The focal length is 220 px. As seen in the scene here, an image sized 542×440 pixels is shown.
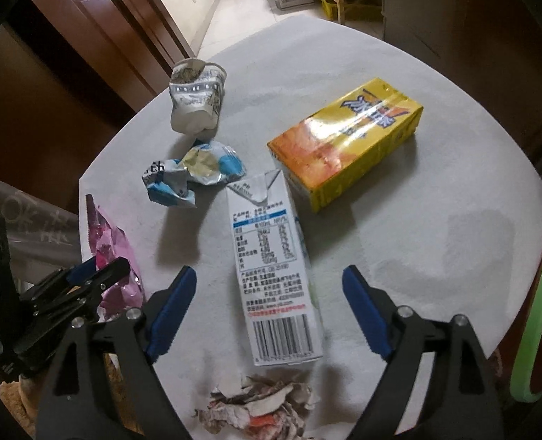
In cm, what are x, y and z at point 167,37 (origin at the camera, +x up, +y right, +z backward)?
(81.0, -46.3, -63.0)

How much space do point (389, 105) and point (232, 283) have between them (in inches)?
8.14

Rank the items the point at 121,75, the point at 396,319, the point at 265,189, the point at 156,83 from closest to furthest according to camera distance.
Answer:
the point at 396,319, the point at 265,189, the point at 121,75, the point at 156,83

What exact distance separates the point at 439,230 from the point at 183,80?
0.29 meters

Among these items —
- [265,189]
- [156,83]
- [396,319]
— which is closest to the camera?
[396,319]

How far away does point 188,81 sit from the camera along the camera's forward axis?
191 millimetres

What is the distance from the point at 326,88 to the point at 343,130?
0.10 m

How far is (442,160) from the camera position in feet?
0.53

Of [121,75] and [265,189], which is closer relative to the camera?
[265,189]

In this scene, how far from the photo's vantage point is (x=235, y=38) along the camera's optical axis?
43.72 inches

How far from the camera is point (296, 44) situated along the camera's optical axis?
255 mm

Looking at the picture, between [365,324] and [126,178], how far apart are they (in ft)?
1.02

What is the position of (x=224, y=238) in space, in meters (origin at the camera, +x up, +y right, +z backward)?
(-0.017, -0.041, -0.190)

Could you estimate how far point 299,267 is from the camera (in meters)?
0.12

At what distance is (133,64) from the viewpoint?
1.356 ft

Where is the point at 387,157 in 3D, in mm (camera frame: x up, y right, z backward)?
(57, 108, -176)

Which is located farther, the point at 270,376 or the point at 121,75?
the point at 121,75

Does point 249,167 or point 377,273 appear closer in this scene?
point 377,273

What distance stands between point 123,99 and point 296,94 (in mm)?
434

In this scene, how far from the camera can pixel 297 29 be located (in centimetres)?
27.2

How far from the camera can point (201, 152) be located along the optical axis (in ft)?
0.63

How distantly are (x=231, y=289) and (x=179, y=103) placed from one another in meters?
0.19

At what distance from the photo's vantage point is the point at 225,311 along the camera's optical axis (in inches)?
6.74
